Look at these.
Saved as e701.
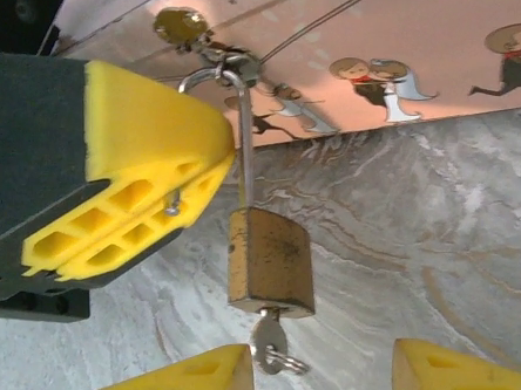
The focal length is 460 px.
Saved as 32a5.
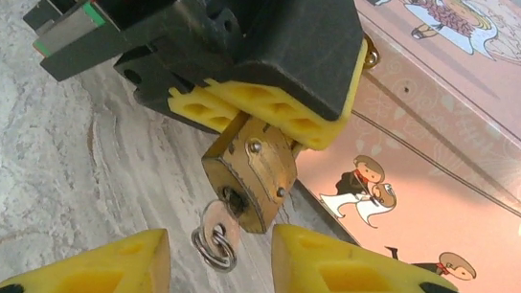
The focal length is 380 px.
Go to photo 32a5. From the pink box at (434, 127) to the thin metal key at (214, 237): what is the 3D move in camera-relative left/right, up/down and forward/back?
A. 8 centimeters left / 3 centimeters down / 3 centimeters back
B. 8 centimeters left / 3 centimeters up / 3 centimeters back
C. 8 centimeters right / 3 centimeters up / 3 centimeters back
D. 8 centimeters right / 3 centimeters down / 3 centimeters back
A
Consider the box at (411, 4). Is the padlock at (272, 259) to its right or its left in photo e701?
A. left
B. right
A
